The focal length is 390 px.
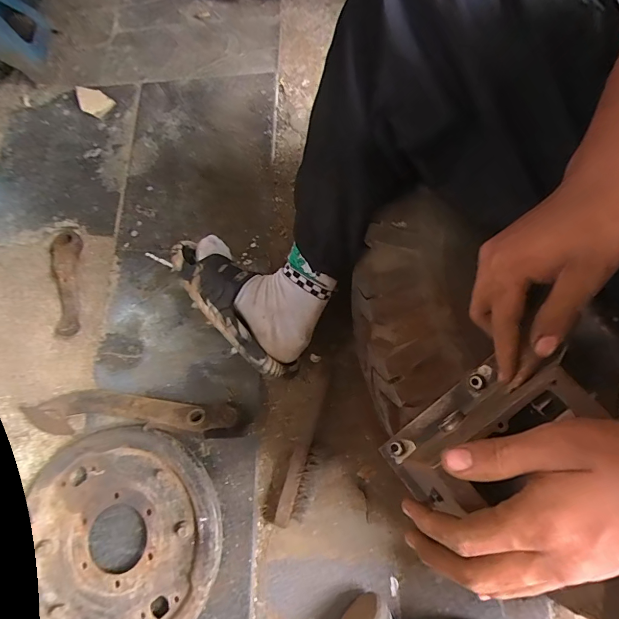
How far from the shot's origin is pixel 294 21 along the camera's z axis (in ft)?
2.485

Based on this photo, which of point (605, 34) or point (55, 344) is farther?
point (55, 344)

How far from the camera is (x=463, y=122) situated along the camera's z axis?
388mm

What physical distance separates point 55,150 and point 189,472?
0.654 m

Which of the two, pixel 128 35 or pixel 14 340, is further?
pixel 128 35

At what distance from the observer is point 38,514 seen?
1.787ft

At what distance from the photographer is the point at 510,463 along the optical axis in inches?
8.49

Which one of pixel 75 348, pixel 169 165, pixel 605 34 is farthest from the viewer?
pixel 169 165

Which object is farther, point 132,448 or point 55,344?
point 55,344

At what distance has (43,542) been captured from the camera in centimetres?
53.8

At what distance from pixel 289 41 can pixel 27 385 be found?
77.2 cm

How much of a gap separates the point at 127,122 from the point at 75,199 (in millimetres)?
181

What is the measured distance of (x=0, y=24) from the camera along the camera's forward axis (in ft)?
2.481

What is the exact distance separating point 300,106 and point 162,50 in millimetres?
302

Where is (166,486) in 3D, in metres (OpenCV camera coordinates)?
(-0.204, 0.254, 0.551)

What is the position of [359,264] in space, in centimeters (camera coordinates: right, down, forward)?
(6.5, -5.9, 50.0)

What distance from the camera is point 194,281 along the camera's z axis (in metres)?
0.553

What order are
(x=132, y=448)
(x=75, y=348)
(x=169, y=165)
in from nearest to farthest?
(x=132, y=448) → (x=75, y=348) → (x=169, y=165)

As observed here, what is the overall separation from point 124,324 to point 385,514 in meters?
0.508

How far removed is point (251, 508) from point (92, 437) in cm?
25.6

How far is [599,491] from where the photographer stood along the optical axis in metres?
0.198

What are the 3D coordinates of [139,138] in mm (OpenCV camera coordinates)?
(-326, -329, 742)

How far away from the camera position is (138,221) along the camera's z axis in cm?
69.6
